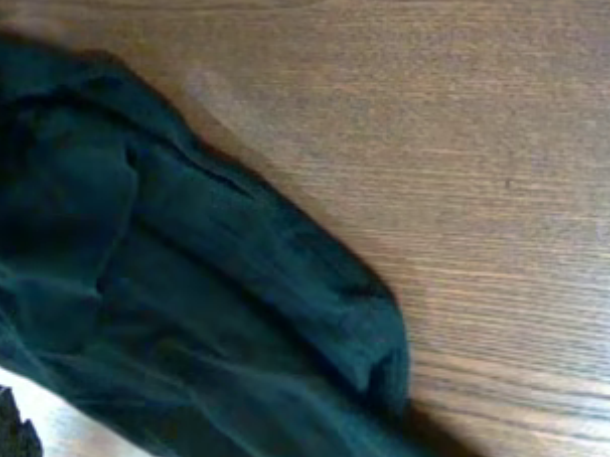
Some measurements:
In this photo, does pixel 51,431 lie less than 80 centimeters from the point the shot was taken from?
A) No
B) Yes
B) Yes
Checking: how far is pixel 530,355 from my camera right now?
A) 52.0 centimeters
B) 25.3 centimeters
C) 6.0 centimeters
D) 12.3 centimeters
B) 25.3 centimeters
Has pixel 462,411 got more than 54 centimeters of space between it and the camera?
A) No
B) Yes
A) No
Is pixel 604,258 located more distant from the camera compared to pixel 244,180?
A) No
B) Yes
A) No
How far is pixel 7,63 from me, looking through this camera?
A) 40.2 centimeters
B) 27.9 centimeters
B) 27.9 centimeters
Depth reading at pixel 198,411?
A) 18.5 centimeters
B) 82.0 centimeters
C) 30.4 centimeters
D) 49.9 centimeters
C) 30.4 centimeters
